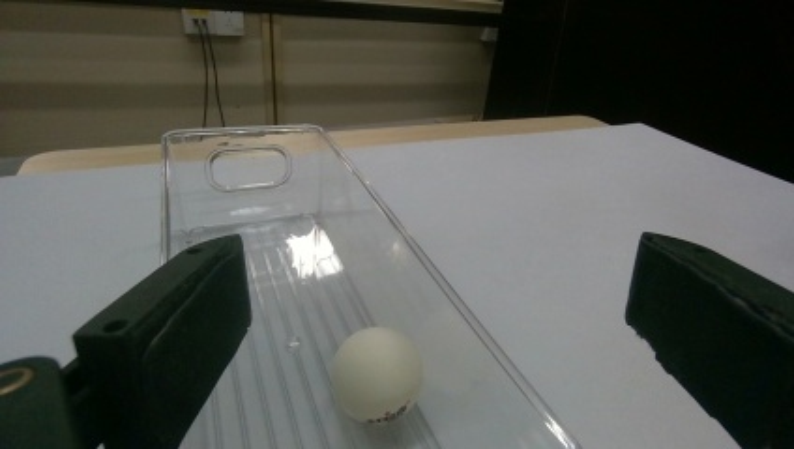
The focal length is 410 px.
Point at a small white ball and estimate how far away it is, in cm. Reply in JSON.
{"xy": [375, 373], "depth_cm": 16.7}
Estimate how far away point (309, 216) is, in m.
0.32
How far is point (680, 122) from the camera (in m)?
0.97
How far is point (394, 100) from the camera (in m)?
1.66
